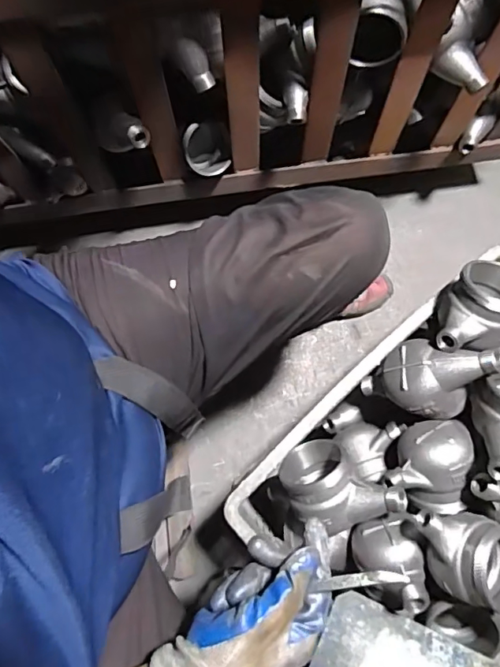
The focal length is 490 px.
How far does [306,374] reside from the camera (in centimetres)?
85.5

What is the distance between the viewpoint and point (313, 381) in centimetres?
85.2

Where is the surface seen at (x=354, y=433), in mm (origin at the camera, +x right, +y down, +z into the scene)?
(135, 128, 636)

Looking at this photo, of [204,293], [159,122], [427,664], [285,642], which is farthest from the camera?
[159,122]

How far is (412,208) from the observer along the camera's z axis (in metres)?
0.92

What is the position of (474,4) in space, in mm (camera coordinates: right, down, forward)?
(254, -373, 559)

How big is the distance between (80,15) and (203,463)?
2.084 feet

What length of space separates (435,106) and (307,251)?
0.41m

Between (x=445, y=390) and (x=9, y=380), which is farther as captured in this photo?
(x=445, y=390)

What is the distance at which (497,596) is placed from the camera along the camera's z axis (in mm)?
486

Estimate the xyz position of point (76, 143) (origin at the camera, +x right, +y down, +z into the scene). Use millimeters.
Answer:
(-239, -261, 679)

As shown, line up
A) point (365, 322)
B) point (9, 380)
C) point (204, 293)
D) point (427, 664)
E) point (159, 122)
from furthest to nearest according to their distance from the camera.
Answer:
1. point (365, 322)
2. point (159, 122)
3. point (427, 664)
4. point (204, 293)
5. point (9, 380)

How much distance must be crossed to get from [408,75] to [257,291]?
38.3cm

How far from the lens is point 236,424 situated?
33.00 inches

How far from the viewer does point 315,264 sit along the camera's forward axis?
42.4 centimetres

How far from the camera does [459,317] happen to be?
536mm

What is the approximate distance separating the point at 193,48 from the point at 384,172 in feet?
1.32

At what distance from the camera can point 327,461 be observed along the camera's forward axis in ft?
1.94

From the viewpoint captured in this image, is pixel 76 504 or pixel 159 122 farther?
pixel 159 122

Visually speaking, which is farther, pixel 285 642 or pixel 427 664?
pixel 427 664

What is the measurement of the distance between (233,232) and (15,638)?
0.33 metres

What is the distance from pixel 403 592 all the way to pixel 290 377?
0.41m

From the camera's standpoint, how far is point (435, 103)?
26.78 inches
